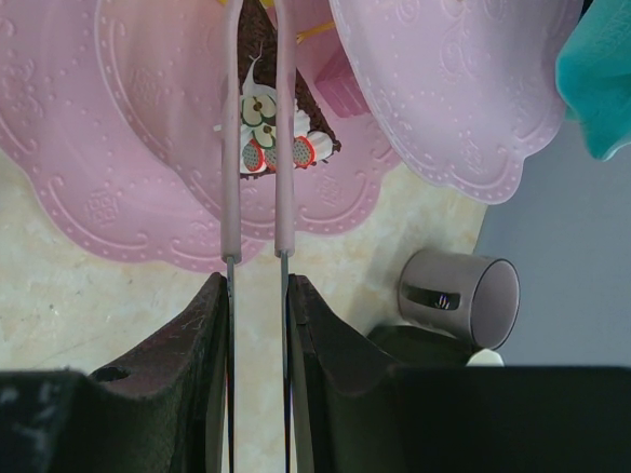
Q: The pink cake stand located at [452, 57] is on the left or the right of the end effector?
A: right
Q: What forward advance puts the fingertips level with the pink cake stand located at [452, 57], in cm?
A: 6.7cm
